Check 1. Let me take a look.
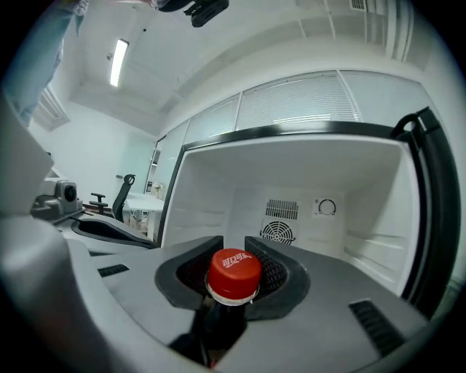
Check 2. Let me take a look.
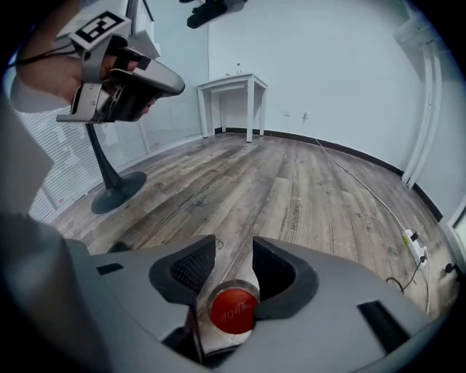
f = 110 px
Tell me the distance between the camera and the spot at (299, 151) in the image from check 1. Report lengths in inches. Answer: About 5 in.
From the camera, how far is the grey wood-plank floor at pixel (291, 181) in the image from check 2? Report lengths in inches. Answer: About 22 in.
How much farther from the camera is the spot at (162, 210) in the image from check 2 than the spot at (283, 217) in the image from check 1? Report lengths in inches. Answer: 4 in.
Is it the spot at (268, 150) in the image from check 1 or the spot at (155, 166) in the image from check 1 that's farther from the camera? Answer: The spot at (155, 166) in the image from check 1.
